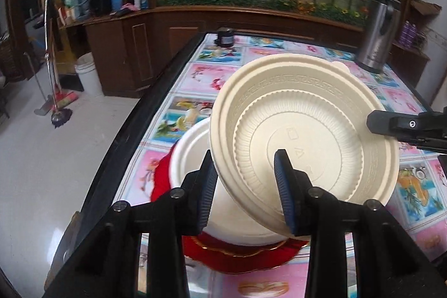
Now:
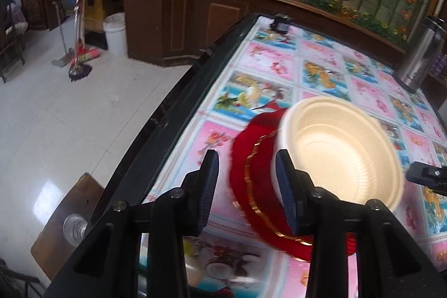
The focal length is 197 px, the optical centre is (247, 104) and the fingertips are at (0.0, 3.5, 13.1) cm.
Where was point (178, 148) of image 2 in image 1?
[125, 178]
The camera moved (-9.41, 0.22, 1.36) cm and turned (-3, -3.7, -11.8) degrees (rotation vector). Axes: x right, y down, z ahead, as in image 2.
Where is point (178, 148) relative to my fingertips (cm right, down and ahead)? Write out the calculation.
Same point in image 1: (125, 178)
Lens distortion: too large to triangulate
Depth: about 23.8 cm
Right of the camera: about -8.9 cm
Down from the camera: about 5.7 cm
Offset = (right, down, depth) - fingertips = (-8.9, 5.7, 23.8) - (0.0, 3.5, 13.1) = (-8.9, 2.2, 10.7) cm
Would the fingertips close on that exact spot? no
